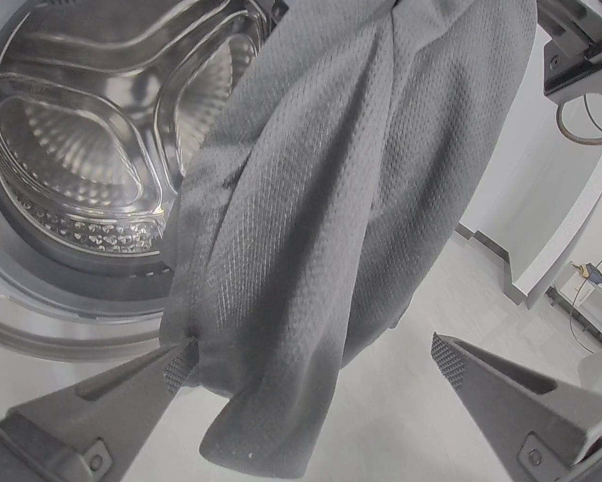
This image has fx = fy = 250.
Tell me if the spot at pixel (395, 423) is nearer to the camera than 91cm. yes
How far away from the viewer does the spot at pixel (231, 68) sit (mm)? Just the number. 394
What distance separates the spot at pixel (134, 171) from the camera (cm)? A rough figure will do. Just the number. 40
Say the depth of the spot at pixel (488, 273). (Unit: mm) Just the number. 1621
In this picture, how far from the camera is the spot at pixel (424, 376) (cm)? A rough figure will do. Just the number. 68
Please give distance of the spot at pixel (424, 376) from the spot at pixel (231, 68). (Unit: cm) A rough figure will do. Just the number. 96
